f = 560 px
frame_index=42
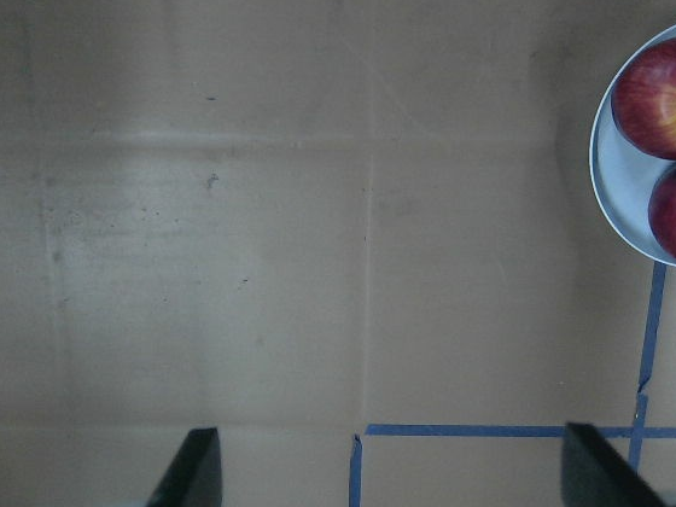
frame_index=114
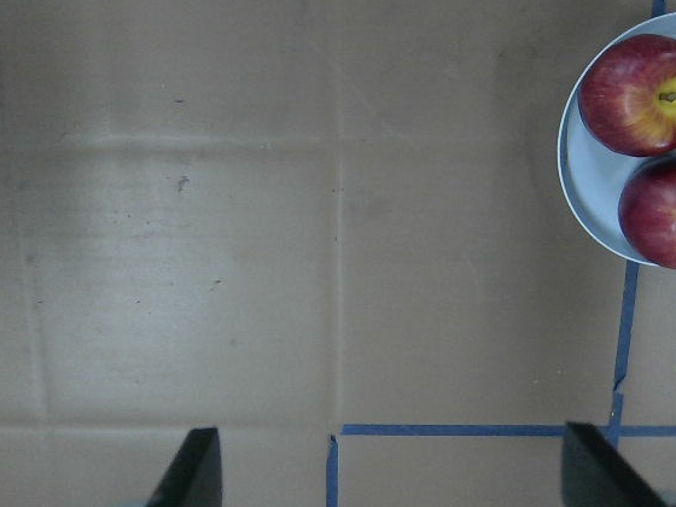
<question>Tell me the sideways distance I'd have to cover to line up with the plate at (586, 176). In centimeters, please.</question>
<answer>Approximately 16.6 cm right.</answer>
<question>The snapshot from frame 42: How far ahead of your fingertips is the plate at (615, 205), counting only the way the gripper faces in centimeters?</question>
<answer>The plate at (615, 205) is 26.6 cm ahead.</answer>
